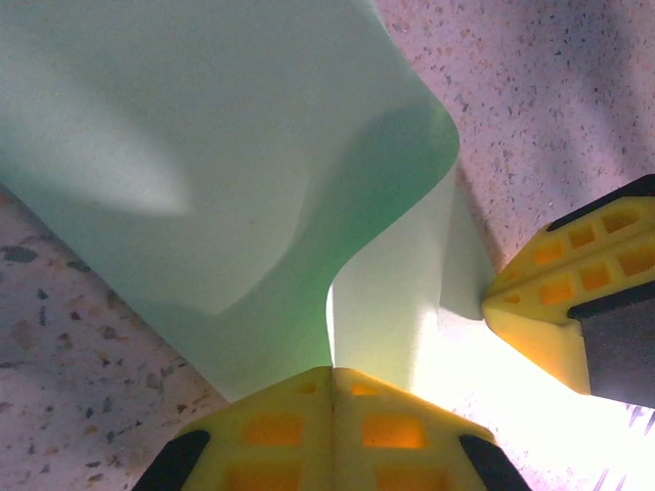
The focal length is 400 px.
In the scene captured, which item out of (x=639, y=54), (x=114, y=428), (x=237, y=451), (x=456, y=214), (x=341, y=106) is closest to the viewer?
(x=237, y=451)

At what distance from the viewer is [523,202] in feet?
0.523

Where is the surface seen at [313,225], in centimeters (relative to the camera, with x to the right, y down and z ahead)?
(-0.4, -0.5, 10.4)

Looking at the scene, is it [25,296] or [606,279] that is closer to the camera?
[25,296]

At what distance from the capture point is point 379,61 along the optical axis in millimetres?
111

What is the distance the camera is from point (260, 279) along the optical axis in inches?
3.81

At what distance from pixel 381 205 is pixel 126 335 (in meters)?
0.073

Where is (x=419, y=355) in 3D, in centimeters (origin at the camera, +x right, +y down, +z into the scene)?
(3.0, 3.7, 13.2)

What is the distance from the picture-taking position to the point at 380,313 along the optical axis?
11.9 cm

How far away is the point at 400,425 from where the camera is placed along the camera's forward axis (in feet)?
0.234

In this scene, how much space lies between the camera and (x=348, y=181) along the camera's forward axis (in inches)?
4.28

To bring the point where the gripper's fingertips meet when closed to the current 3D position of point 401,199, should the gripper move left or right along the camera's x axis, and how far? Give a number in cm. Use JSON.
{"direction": "right", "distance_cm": 2.1}

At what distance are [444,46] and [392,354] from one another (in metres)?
0.099

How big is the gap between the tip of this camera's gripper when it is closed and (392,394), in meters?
0.020

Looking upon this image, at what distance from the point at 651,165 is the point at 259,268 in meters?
0.253

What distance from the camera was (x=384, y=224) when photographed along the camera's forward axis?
117 millimetres

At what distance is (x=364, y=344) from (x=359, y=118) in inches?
2.54

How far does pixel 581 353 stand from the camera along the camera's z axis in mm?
117

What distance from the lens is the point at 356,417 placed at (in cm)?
6.9

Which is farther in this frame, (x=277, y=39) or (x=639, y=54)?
(x=639, y=54)

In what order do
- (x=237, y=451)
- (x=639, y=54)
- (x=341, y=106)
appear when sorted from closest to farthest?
1. (x=237, y=451)
2. (x=341, y=106)
3. (x=639, y=54)

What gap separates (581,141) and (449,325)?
0.114 metres

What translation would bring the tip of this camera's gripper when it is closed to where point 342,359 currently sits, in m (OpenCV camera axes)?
(0.003, -0.002, 0.019)

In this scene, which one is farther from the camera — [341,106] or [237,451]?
[341,106]

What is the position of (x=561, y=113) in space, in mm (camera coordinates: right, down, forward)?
(100, -57, 169)

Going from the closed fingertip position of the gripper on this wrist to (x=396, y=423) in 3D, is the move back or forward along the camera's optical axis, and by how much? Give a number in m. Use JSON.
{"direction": "back", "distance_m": 0.022}

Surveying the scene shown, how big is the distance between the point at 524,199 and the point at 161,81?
13.9 centimetres
